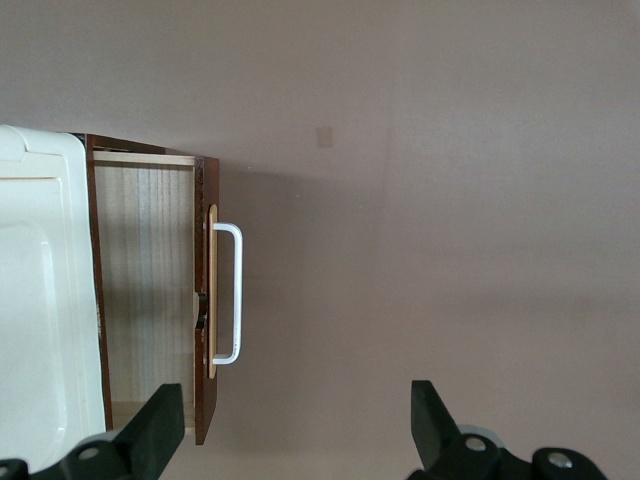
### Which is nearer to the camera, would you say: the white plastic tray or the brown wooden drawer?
the white plastic tray

